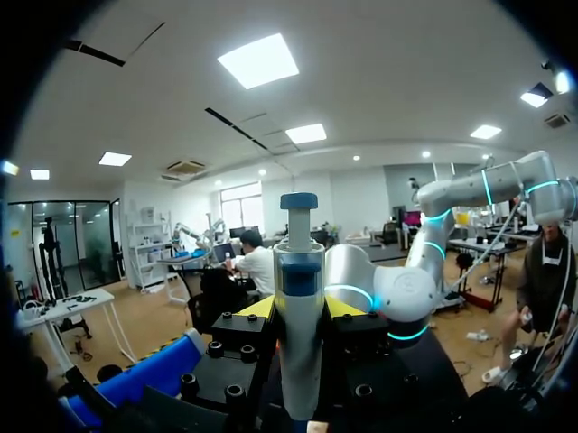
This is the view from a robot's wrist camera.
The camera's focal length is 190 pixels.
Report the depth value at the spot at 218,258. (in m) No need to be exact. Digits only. 2.12
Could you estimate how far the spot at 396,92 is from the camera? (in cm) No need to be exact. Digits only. 172
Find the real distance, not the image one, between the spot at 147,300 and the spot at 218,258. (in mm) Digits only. 2123
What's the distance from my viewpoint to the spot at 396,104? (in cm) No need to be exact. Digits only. 200
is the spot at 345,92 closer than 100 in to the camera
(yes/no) Yes
